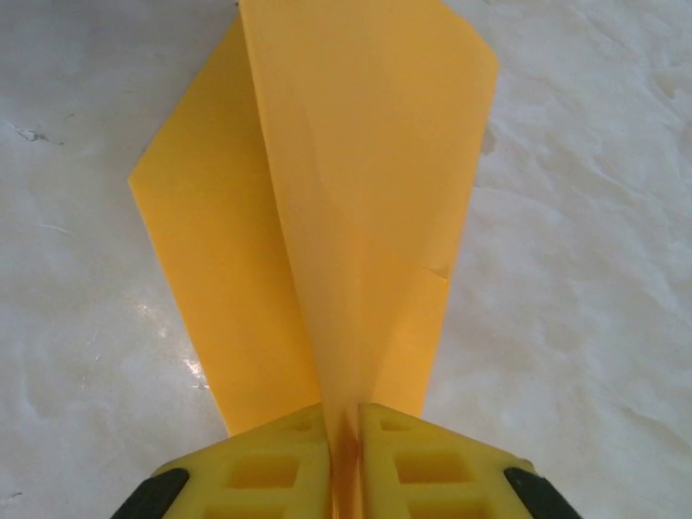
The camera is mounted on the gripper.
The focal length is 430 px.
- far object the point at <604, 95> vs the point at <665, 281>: The point at <604, 95>
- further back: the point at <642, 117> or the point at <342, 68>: The point at <642, 117>
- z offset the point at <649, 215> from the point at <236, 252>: 33 mm
